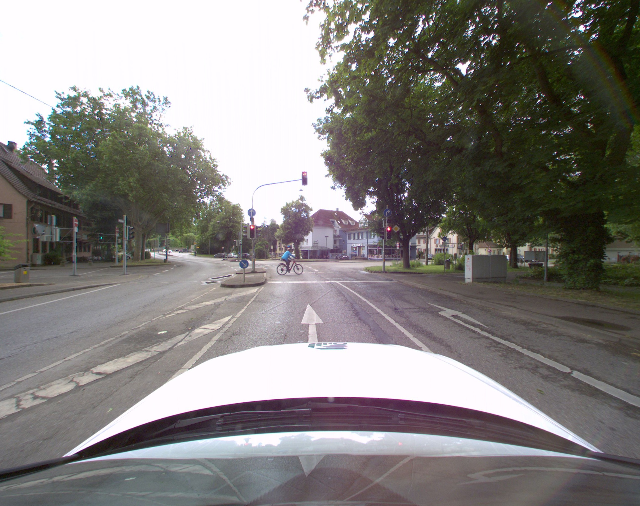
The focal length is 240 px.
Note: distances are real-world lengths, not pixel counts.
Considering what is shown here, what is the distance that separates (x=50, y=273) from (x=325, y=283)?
73.0ft

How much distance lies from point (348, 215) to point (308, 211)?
34376 mm

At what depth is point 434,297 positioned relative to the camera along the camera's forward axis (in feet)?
26.6

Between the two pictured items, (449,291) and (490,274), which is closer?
(449,291)

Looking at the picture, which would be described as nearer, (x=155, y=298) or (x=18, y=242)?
(x=155, y=298)

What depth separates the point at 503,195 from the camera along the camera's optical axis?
28.0ft

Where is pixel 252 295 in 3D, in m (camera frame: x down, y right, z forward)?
(1.52, -2.52, 8.40)

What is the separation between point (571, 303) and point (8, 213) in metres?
39.8

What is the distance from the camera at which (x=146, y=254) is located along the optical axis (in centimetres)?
4726

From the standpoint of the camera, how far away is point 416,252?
69.8 m

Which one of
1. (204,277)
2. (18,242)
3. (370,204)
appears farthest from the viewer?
(370,204)

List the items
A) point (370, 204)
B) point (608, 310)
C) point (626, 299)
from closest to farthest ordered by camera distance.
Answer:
point (608, 310)
point (626, 299)
point (370, 204)

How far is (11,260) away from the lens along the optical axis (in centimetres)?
1001

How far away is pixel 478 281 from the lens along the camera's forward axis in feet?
36.7

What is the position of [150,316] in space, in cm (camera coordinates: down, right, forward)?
(158, -432, 594)

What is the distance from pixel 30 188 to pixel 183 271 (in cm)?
2240

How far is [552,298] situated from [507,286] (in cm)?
249

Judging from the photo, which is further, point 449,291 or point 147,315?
point 449,291

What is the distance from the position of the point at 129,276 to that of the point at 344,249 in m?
56.6

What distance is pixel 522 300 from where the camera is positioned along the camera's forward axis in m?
6.90

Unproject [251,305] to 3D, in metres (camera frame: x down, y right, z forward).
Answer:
(1.50, -2.06, 6.77)

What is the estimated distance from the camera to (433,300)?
24.3 feet

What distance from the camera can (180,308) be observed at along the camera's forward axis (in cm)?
666
